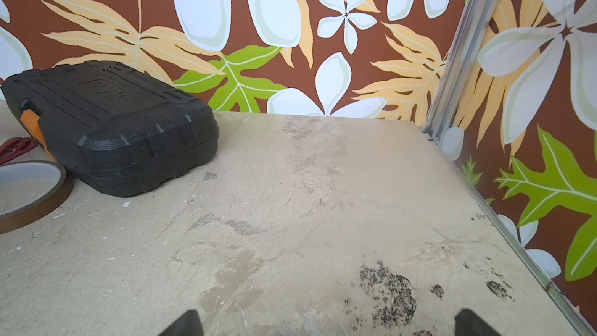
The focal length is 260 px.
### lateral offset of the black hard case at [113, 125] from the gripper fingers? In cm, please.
Left 21.1 cm

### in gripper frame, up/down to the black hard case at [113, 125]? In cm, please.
Up 1.9 cm

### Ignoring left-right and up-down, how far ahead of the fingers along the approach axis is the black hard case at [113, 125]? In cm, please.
~18.2 cm

